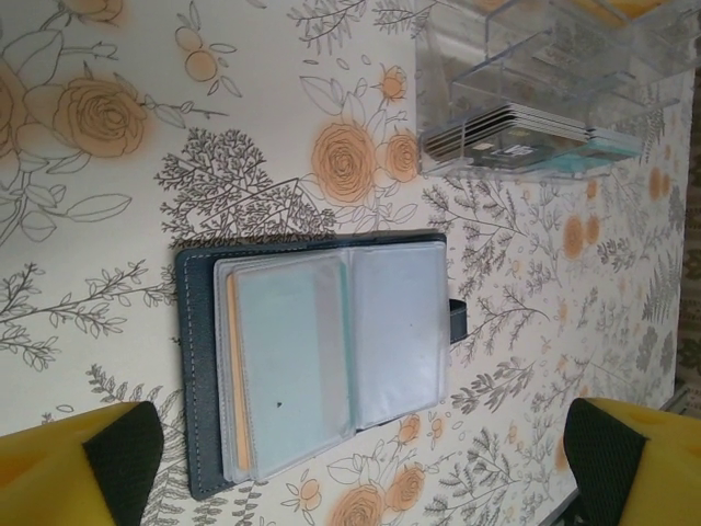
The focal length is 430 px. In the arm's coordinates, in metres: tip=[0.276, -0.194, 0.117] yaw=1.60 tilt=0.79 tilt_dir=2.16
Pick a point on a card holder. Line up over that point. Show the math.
Card holder: at (193, 262)
Spot straight below the gripper: (201, 341)
Gap right in the picture ~ -0.002 m
Gap up in the picture ~ 0.031 m
Picture right, in the arm's axes = (cos(yaw), sin(yaw)) = (cos(1.60), sin(1.60)) = (-0.029, 1.000)
Picture up, in the arm's axes = (-sin(yaw), cos(yaw)) = (-1.000, -0.029)
Move = gap right * picture right + gap up * picture up = -0.002 * (-0.029, 1.000) + 0.031 * (-1.000, -0.029) = (-0.031, -0.003) m
Target = tip + move = (0.276, -0.194) + (-0.031, -0.003) = (0.245, -0.197) m
Length of the move = sqrt((-0.031)**2 + (-0.003)**2) = 0.031 m
Lined up to begin with (within 0.02 m)? 0.031 >= 0.02, so no
